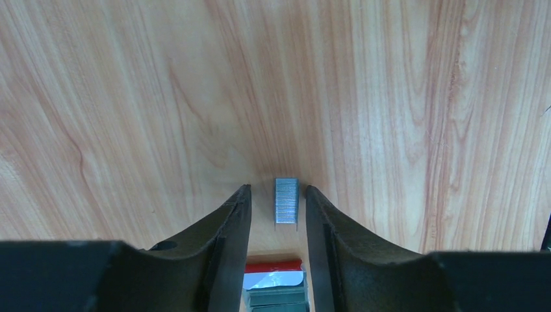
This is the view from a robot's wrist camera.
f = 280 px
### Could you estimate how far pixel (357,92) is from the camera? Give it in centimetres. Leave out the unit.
13.0

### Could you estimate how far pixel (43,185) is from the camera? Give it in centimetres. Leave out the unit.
15.4

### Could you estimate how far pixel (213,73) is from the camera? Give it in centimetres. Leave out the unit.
12.8

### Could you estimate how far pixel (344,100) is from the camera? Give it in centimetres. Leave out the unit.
13.1

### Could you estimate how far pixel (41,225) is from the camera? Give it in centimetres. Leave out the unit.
16.6

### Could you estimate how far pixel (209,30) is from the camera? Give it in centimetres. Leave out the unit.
12.1

